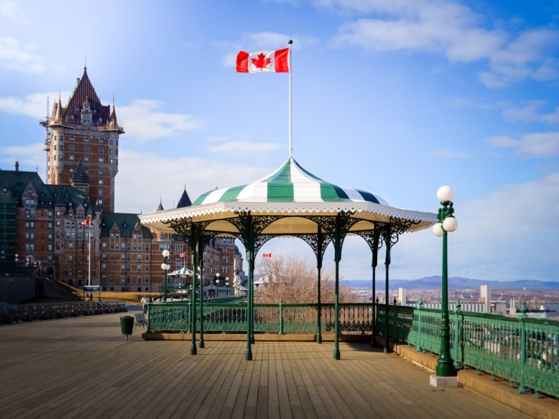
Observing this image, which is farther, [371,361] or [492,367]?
[371,361]

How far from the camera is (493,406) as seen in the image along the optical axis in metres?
9.17

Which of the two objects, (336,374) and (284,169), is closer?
(336,374)

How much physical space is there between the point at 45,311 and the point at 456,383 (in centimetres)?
3830

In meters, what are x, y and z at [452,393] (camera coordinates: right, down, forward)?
(3.19, 3.39, 10.48)

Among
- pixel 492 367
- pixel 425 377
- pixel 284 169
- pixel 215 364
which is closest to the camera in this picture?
pixel 492 367

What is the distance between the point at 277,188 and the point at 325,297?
82.0 feet

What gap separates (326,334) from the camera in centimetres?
2035

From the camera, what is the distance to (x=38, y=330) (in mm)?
29996

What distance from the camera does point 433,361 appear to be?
41.5ft

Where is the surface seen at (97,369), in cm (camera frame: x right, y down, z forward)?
(-447, 395, 1414)

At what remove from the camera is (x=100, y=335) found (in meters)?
25.7

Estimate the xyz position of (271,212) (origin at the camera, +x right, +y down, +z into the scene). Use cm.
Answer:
(-21, 7, 1592)

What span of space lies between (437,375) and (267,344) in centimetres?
899

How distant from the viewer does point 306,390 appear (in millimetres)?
10867

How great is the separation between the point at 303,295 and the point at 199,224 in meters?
21.8

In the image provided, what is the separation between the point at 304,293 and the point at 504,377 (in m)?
30.8

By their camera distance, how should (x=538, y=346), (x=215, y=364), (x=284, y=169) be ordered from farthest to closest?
(x=284, y=169) → (x=215, y=364) → (x=538, y=346)

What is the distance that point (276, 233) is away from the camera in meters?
22.7

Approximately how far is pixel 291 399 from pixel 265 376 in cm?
261

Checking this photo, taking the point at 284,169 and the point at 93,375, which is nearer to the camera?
the point at 93,375

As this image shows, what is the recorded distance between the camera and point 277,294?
41540 millimetres

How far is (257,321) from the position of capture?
2100 centimetres
